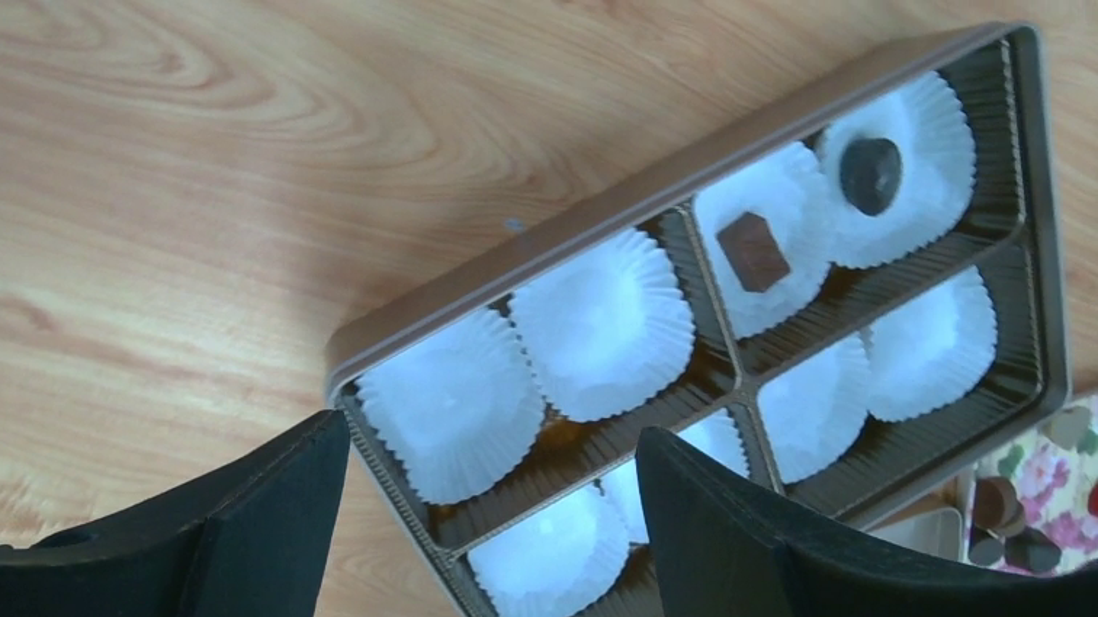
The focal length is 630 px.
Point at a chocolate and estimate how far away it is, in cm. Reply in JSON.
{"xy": [745, 238], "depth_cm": 29.4}
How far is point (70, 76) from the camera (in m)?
0.226
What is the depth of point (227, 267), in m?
0.260
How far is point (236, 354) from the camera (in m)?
0.271
